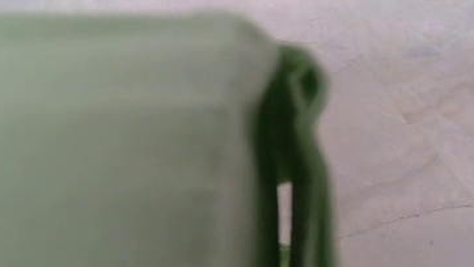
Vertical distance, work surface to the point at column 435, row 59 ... 0.0 centimetres
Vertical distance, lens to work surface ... 18.2 centimetres
